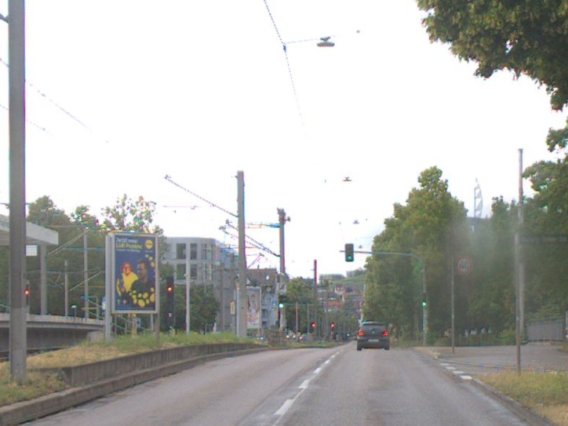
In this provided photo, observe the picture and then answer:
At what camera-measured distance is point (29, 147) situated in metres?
20.2

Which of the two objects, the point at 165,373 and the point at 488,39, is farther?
the point at 165,373

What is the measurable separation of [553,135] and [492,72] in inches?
1300

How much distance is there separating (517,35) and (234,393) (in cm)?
918

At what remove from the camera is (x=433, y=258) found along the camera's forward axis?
7917cm

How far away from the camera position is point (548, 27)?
51.0ft

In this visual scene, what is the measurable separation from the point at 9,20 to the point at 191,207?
36.0 meters

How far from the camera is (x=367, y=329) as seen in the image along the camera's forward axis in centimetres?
6329

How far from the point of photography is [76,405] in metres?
19.6

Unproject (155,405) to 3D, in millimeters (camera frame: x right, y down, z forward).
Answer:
(-1960, 2818, 19502)

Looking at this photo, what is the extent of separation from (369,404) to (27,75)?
7172 mm

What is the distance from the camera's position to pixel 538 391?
19475mm

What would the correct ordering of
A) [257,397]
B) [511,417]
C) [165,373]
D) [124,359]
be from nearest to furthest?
1. [511,417]
2. [257,397]
3. [124,359]
4. [165,373]

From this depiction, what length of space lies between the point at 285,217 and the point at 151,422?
201 feet

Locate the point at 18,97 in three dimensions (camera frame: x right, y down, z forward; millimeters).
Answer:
(-4081, -1679, 20133)

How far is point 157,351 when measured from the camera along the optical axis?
29.1 m

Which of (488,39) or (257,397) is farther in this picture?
(257,397)

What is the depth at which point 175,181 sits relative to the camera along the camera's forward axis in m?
56.2

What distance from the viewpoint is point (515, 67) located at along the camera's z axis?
15770 millimetres

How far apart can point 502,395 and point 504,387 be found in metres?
1.04

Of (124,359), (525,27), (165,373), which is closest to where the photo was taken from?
(525,27)

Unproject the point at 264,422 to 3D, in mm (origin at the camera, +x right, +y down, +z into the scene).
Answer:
(-249, 2551, 16173)
